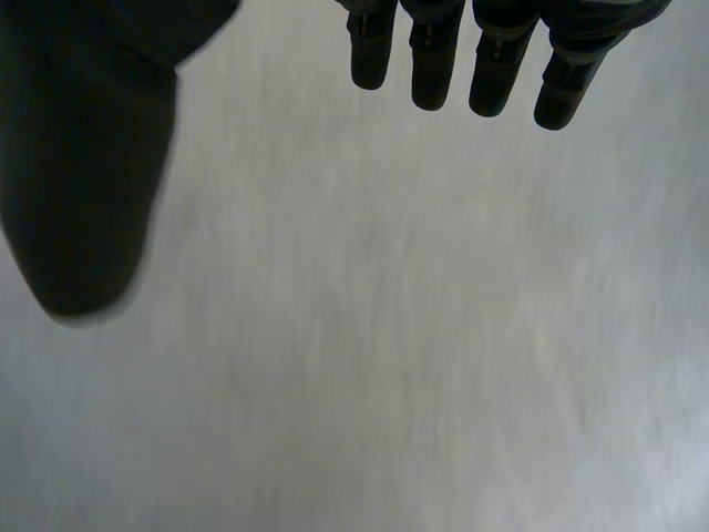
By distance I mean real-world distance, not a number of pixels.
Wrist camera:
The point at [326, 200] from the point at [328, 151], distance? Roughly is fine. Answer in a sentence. The actual distance between the point at [326, 200] and the point at [328, 151] is close to 7 cm.
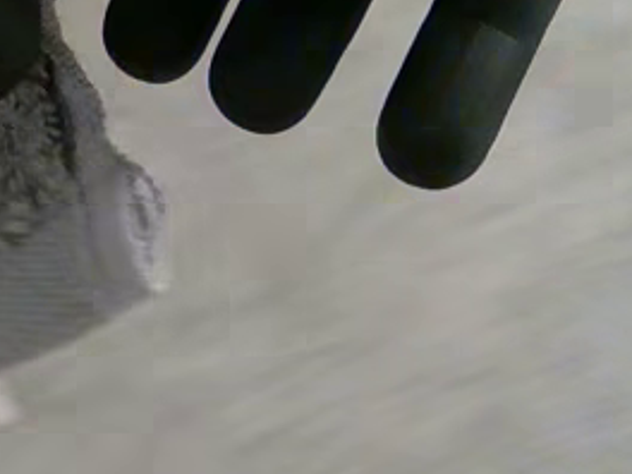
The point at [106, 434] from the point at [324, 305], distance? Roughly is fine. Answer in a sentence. The actual distance between the point at [106, 434] and the point at [324, 305] is close to 14 cm.
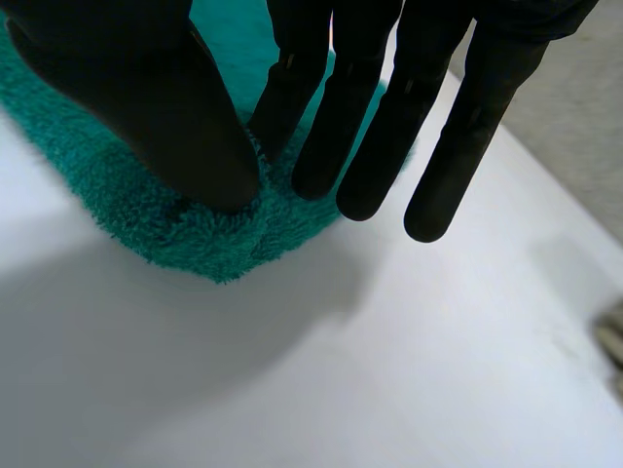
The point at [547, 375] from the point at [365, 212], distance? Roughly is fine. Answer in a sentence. The actual distance between the point at [547, 375] and the point at [365, 212] is close to 18 cm.
